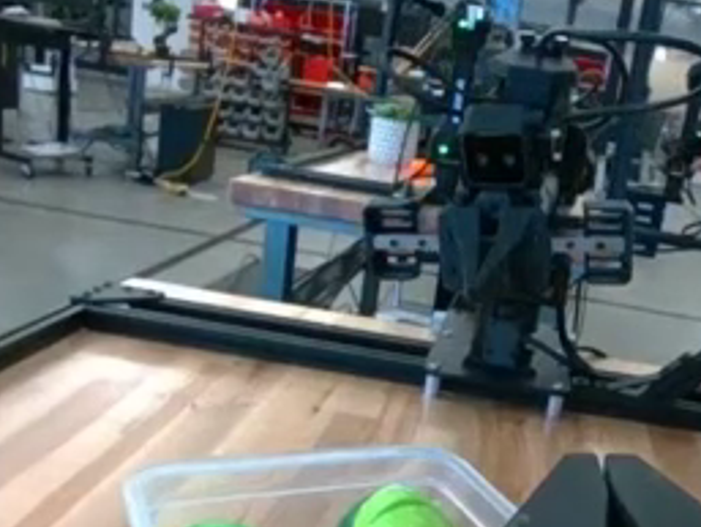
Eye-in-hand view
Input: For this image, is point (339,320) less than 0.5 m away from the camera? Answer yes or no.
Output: No.
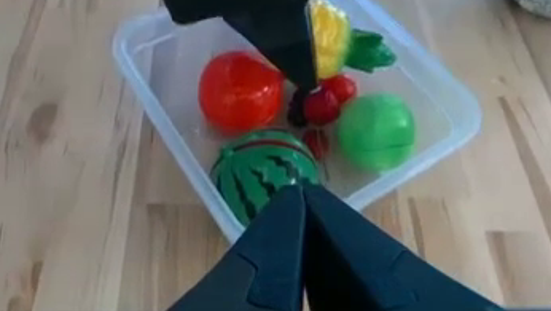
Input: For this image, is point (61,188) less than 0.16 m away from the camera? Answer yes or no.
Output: No.
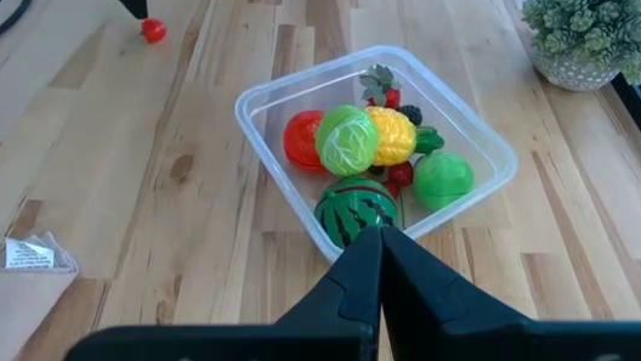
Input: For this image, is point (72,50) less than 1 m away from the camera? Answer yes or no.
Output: Yes.
